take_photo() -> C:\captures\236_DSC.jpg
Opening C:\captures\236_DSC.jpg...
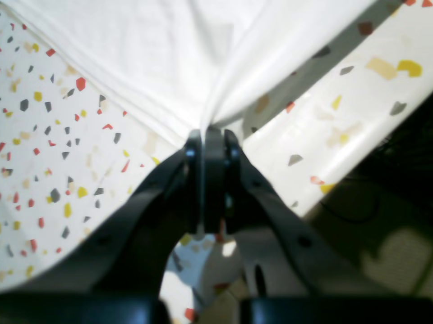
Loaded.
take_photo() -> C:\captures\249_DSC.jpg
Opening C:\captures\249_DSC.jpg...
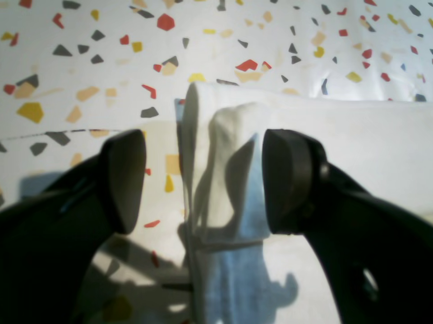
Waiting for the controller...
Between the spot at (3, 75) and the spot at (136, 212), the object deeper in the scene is the spot at (3, 75).
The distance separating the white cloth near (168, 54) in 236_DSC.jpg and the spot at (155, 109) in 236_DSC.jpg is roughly 45 millimetres.
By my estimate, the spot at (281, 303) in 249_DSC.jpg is 132 millimetres from the camera.
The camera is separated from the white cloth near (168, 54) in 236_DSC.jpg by 191 millimetres.
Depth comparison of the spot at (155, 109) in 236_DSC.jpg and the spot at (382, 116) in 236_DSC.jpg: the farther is the spot at (155, 109) in 236_DSC.jpg.
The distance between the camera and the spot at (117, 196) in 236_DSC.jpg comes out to 212 millimetres.
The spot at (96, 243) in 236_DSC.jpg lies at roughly 60 millimetres from the camera.
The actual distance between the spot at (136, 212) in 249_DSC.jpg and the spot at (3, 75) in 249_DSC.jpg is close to 119 millimetres.
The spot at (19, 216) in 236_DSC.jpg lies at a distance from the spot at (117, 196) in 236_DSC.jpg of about 137 millimetres.
